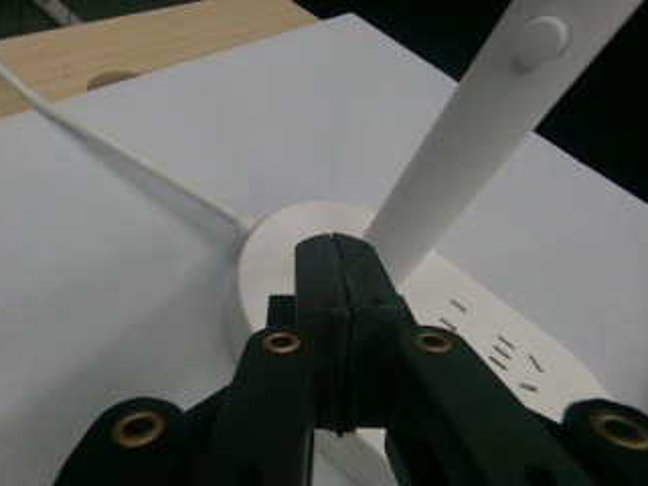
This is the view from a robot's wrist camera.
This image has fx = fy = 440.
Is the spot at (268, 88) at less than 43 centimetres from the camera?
yes
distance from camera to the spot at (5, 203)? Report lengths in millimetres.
I'd say 186 millimetres.
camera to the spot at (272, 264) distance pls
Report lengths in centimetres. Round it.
I'd estimate 18 centimetres.
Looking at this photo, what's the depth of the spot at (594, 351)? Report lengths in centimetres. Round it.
I'd say 25 centimetres.
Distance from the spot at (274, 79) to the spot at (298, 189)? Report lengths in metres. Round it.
Roughly 0.11 metres in a straight line.
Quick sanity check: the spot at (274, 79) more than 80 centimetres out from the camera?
no
